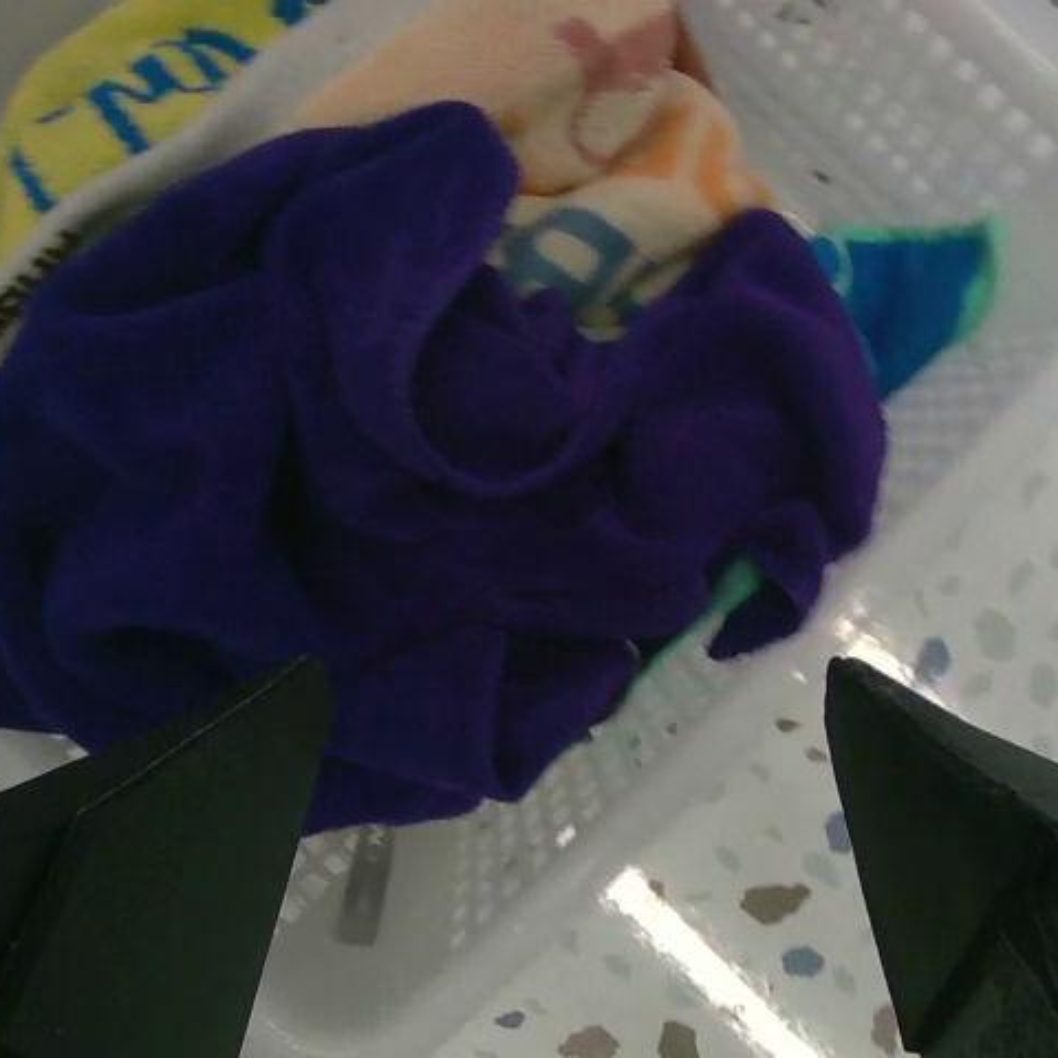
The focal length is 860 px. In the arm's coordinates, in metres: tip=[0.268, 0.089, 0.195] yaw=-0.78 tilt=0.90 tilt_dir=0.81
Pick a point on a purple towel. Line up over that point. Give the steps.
Purple towel: pixel (281, 428)
Going straight down, the gripper lands at: (592, 645)
Error right in the image ≈ -0.069 m
Error up in the image ≈ 0.051 m
Image right, in the arm's axes = (cos(yaw), sin(yaw)) = (cos(-0.78), sin(-0.78)) = (0.711, -0.703)
Image up, in the arm's axes = (-sin(yaw), cos(yaw)) = (0.703, 0.711)
Move = error right * image right + error up * image up = -0.069 * (0.711, -0.703) + 0.051 * (0.703, 0.711) = (-0.013, 0.085) m
New position = tip + move = (0.268, 0.089) + (-0.013, 0.085) = (0.255, 0.174) m
Length of the move = sqrt((-0.013)^2 + 0.085^2) = 0.086 m
Lined up before the move (within 0.02 m)? 0.086 >= 0.02, so no
